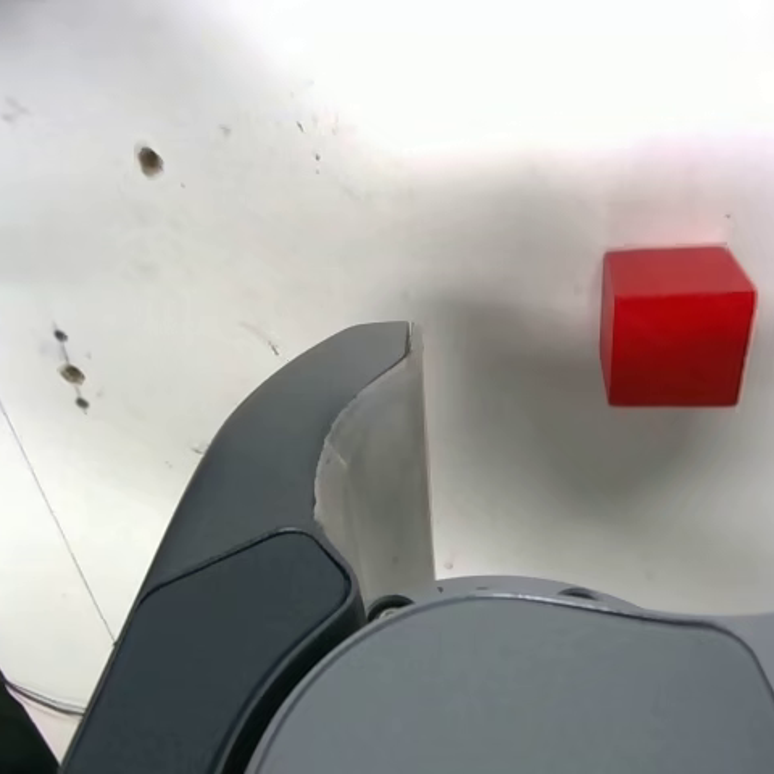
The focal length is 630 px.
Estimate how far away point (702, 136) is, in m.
0.196
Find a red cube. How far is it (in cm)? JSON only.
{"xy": [678, 310], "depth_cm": 18.7}
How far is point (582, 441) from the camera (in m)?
0.265
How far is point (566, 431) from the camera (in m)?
0.264
